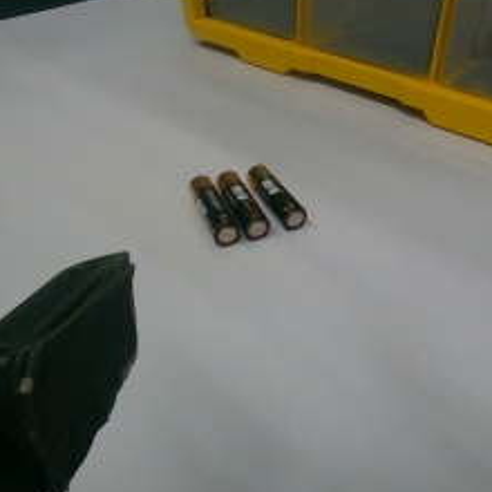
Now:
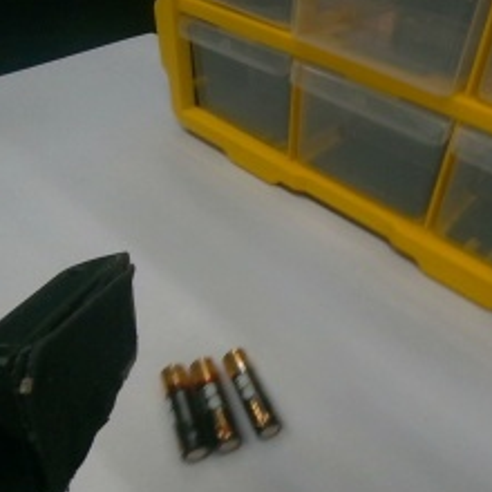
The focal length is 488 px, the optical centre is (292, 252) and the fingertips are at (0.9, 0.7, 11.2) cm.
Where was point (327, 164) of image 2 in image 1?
[335, 42]
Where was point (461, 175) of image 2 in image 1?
[462, 11]
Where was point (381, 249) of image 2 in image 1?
[389, 112]
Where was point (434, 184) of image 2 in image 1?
[437, 29]
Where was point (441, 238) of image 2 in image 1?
[447, 86]
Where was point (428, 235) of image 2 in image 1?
[434, 85]
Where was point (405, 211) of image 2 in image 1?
[412, 70]
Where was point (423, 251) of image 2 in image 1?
[430, 98]
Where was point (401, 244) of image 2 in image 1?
[408, 100]
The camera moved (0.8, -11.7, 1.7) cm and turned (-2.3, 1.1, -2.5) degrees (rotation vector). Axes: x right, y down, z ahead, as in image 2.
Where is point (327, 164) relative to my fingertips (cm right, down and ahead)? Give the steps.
Same point in image 1: (335, 42)
Lens distortion: small
With the camera's turn undone = (335, 42) rotated by (2.3, -1.1, 2.5) degrees = (336, 21)
Disparity in y = 21 − 164 = -143 px
Pixels from centre = 21 − 252 = -231 px
Depth = (focal length × move down − pixels from centre × move ahead) / disparity = (488 × (-11.7) − (-231) × 1.7) / (-143) = (-5709.6 − (-392.7)) / (-143) = -5316.9 / (-143) = 37.2 cm
Right of the camera = (x − centre x) × depth / focal length = (327 − 292) × 37.2 / 488 = 2.7 cm
Down from the camera = (y − centre y) × depth / focal length = (164 − 252) × 37.2 / 488 = -6.7 cm
From the fingertips = (right, down, depth) − fingertips = (2.7, -6.7, 37.2) − (0.9, 0.7, 11.2) = (1.8, -7.4, 26.0) cm
Between the fingers? no
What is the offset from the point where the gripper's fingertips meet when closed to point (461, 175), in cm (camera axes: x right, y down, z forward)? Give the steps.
Same point in image 1: (462, 11)
Lens distortion: small
With the camera's turn undone = (462, 11) rotated by (2.3, -1.1, 2.5) degrees = (466, -5)
Disparity in y = -5 − 175 = -180 px
Pixels from centre = -5 − 252 = -257 px
Depth = (focal length × move down − pixels from centre × move ahead) / disparity = (488 × (-11.7) − (-257) × 1.7) / (-180) = (-5709.6 − (-436.9)) / (-180) = -5272.7 / (-180) = 29.3 cm
Right of the camera = (x − centre x) × depth / focal length = (461 − 292) × 29.3 / 488 = 10.1 cm
Down from the camera = (y − centre y) × depth / focal length = (175 − 252) × 29.3 / 488 = -4.6 cm
From the fingertips = (right, down, depth) − fingertips = (10.1, -4.6, 29.3) − (0.9, 0.7, 11.2) = (9.2, -5.3, 18.1) cm
Between the fingers? no
